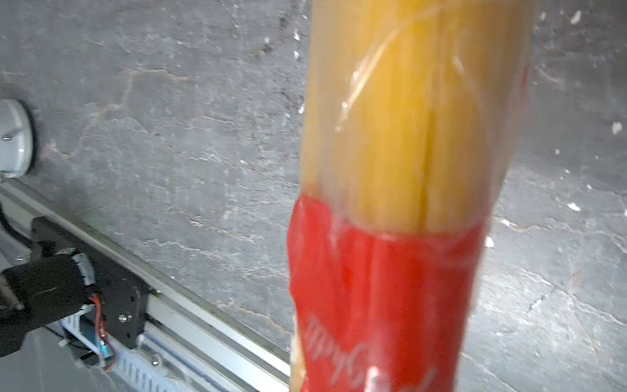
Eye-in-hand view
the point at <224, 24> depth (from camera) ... 33.4 centimeters
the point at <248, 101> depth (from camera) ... 33.2 centimeters
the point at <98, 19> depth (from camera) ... 42.8 centimeters
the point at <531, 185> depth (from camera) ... 21.6 centimeters
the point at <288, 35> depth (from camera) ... 29.9 centimeters
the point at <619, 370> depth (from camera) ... 20.7 centimeters
